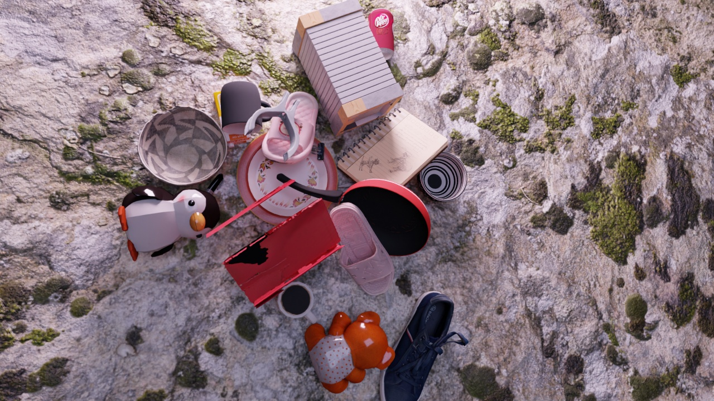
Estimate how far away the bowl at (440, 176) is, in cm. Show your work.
Edges: (443, 152), (443, 201)
Actual size ≈ 12.0 cm
Apparent size = 201 − 152 = 49 px
Focal length ≈ 510 px
Distance from the camera = focal length × actual size / apparent size = 510 × 12.0 / 49 = 124.9 cm
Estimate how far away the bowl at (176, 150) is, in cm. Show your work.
Edges: (137, 147), (227, 147)
Actual size ≈ 19.3 cm
Apparent size = 227 − 137 = 90 px
Distance from the camera = focal length × actual size / apparent size = 510 × 19.3 / 90 = 109.4 cm
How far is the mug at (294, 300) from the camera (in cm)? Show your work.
Edges: (296, 281), (296, 318)
Actual size ≈ 7.9 cm
Apparent size = 318 − 281 = 37 px
Distance from the camera = focal length × actual size / apparent size = 510 × 7.9 / 37 = 108.9 cm
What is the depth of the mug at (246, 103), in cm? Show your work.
Edges: (242, 81), (242, 134)
Actual size ≈ 11.6 cm
Apparent size = 134 − 81 = 53 px
Distance from the camera = focal length × actual size / apparent size = 510 × 11.6 / 53 = 111.6 cm
